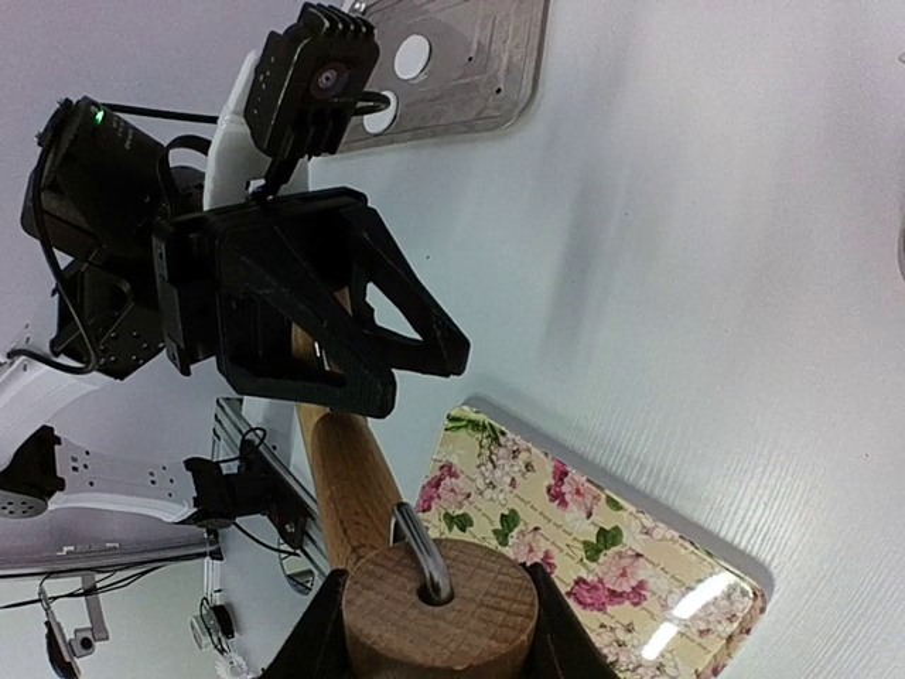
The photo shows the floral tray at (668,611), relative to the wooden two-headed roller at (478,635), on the right.
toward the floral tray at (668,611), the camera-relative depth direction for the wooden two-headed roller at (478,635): farther
